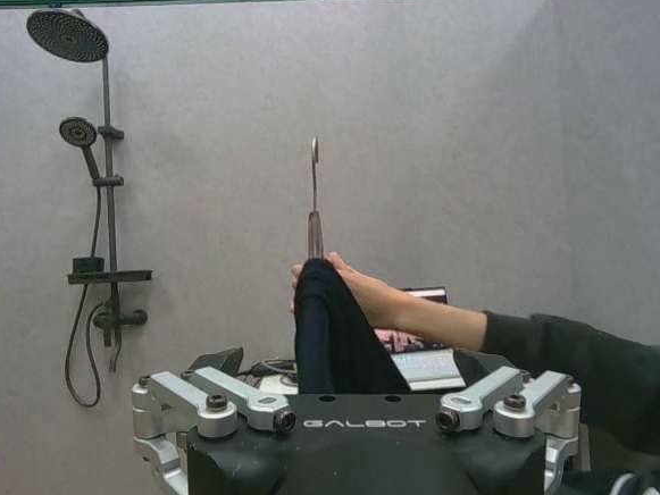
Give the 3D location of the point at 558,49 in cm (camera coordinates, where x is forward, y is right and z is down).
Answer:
(181.5, 93.1, -80.9)

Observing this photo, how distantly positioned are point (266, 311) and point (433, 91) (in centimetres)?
111.0

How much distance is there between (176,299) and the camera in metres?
1.725

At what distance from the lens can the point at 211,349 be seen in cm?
172.5

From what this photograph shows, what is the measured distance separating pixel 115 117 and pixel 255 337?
1.027 m

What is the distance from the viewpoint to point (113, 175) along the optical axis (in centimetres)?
173.1

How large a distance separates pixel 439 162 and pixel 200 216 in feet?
3.190

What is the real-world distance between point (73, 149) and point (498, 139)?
5.536 ft

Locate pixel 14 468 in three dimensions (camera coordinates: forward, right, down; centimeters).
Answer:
(166.8, -120.7, 84.6)

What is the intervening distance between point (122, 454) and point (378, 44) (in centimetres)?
190.9

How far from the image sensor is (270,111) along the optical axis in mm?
1770

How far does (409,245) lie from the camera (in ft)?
5.834

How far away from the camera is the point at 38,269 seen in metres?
1.702

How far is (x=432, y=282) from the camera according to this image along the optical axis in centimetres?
177.7

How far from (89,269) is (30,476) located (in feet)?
2.773

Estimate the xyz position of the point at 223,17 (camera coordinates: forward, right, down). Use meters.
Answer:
(1.773, -0.426, -0.918)

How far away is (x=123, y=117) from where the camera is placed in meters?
1.742

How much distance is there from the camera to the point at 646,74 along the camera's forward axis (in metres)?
1.368
